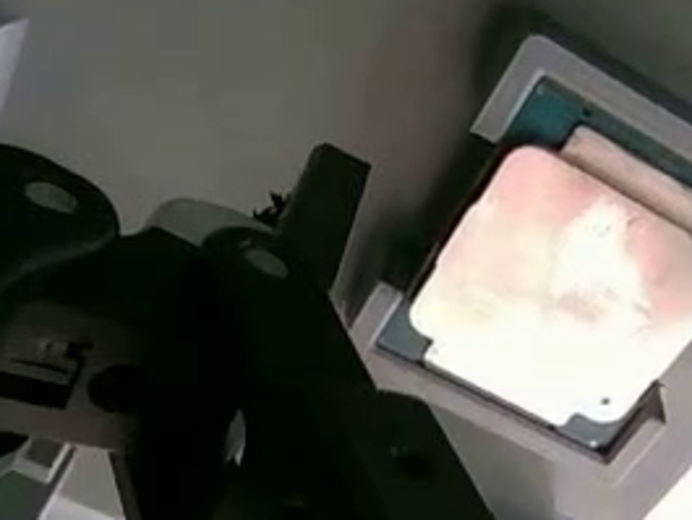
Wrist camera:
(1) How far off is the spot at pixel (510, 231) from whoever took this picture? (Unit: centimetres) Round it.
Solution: 16 cm
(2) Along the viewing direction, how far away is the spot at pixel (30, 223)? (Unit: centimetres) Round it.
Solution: 10 cm
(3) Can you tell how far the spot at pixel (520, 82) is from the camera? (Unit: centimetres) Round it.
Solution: 15 cm
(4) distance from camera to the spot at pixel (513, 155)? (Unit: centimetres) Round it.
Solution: 16 cm
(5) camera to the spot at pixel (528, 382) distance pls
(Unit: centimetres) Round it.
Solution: 18 cm
